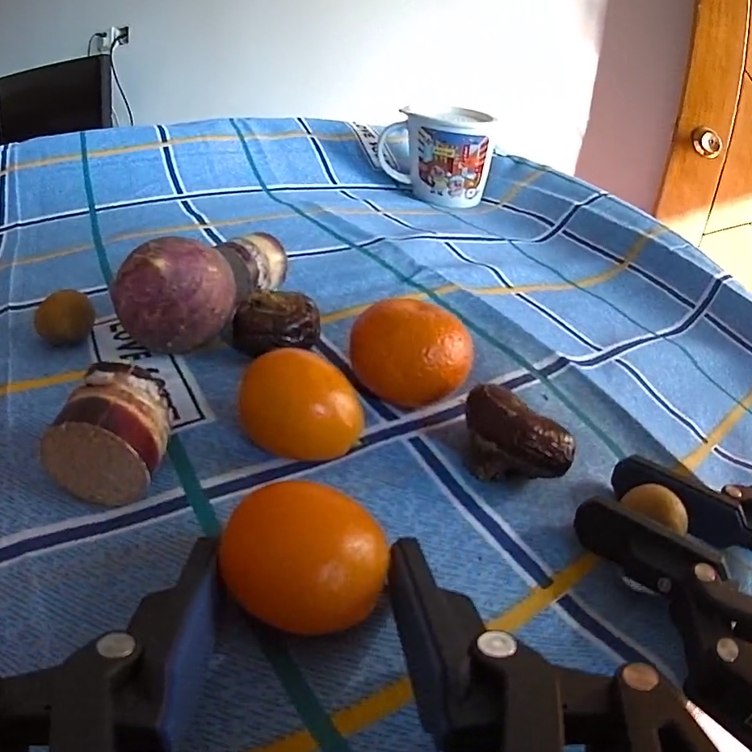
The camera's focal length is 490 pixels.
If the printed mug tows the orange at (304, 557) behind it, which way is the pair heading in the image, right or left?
right
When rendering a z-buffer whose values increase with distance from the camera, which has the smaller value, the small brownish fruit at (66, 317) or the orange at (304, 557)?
the orange
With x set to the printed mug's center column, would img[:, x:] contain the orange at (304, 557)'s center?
no
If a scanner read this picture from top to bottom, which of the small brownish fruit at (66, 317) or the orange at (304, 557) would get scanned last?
the orange
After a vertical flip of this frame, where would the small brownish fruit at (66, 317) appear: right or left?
left
